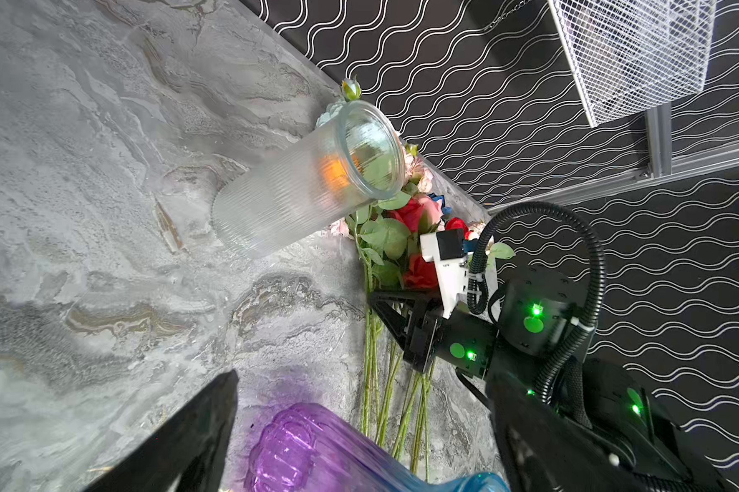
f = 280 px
If we only count the gripper's forward direction, how far is the purple-blue vase from the fingertips in millimetres? Roughly is fine. Number only. -> 73
For the gripper to line up with the purple-blue vase, what vertical move in the end effector's frame is needed in millimetres? Roughly is fine. Number only. Positive means up. -> -185
how much to nudge the hand left or right for the purple-blue vase
Report lengths in millimetres. Roughly is fine. Number only. Use signs: + is right. -> -44
